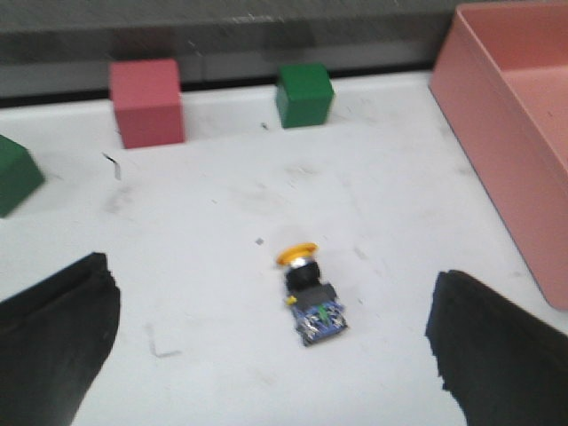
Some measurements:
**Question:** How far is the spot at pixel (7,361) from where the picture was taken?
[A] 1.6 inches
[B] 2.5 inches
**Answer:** B

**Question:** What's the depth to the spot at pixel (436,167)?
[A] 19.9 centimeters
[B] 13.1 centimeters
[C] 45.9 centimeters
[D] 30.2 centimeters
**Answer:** C

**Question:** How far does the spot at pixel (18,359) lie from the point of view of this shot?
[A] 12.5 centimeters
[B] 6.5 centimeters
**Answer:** B

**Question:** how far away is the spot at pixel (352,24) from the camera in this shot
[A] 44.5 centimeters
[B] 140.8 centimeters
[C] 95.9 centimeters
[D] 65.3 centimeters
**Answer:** A

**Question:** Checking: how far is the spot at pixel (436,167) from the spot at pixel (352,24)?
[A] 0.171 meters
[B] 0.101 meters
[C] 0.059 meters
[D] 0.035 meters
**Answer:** A

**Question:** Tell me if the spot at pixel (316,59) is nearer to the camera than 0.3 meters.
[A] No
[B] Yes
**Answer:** A

